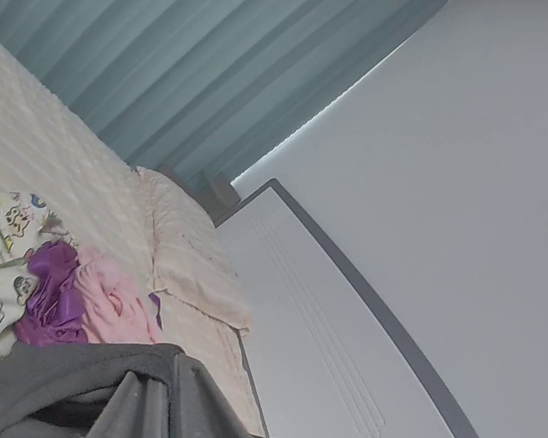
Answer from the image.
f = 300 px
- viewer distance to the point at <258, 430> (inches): 29
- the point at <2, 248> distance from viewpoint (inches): 12
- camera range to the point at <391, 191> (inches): 44
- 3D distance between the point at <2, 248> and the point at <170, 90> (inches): 52
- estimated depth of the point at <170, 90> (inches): 55
